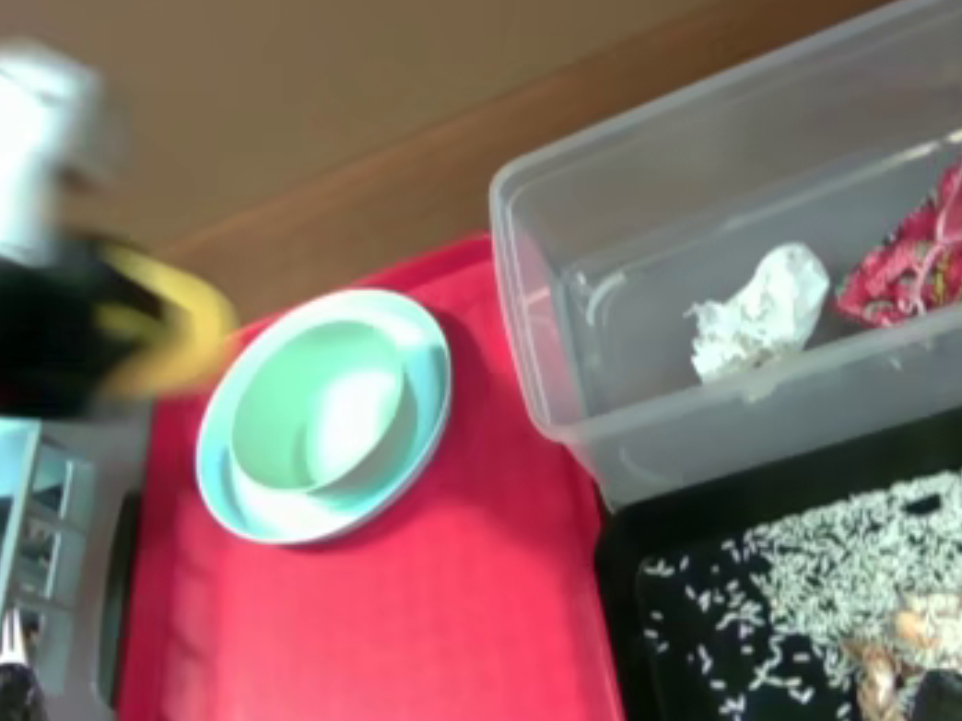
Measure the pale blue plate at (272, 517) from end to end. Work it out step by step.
Actual size ≈ 18.3 cm
Opposite edges: (221, 524), (430, 315)
Size in pixels = sqrt((430 - 221)^2 + (524 - 315)^2) = 296 px
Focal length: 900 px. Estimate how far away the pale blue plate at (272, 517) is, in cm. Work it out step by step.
Depth = focal length * actual size / size in pixels = 900 * 18.3 / 296 = 55.6 cm
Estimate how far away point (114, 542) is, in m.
0.566
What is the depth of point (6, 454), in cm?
56.3
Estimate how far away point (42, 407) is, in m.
0.300
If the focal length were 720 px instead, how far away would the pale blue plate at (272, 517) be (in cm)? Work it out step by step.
Depth = focal length * actual size / size in pixels = 720 * 18.3 / 296 = 44.5 cm
